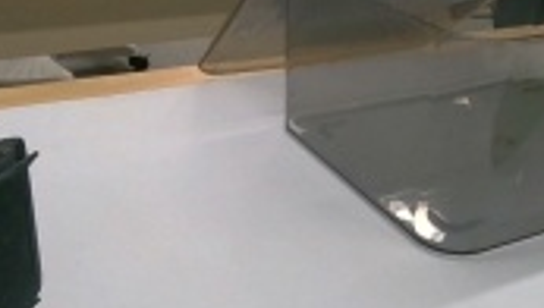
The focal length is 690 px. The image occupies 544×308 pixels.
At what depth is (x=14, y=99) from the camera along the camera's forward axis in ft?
1.654

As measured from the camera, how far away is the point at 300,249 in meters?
0.300

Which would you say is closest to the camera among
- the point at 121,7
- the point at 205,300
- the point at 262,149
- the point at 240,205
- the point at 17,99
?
the point at 205,300

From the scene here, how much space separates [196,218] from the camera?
32.2 cm

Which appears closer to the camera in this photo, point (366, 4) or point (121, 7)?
point (366, 4)

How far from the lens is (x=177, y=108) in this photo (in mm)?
441

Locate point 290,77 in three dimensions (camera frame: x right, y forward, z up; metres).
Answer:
(0.011, 0.389, 0.044)

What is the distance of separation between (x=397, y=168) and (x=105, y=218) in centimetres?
13.6

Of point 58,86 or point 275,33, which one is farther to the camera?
point 58,86

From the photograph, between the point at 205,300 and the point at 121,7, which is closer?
the point at 205,300

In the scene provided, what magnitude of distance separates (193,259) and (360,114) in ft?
0.340

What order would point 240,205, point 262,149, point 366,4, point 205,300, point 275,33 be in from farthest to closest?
point 275,33 → point 262,149 → point 240,205 → point 366,4 → point 205,300

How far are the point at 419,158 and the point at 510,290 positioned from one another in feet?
0.211

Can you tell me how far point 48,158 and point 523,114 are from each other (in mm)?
246

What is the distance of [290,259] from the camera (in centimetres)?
29.4

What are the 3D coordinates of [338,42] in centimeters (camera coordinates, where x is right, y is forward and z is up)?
(3.2, 33.1, 5.5)

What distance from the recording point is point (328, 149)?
1.187 ft

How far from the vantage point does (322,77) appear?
0.354 meters

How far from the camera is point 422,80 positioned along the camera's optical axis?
0.274 meters

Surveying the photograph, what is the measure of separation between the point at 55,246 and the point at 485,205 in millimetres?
185

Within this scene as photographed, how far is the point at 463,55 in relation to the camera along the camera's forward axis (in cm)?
25.4

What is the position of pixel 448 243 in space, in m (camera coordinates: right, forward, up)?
(0.075, 0.292, -0.038)

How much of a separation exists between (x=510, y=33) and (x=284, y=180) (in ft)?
0.738
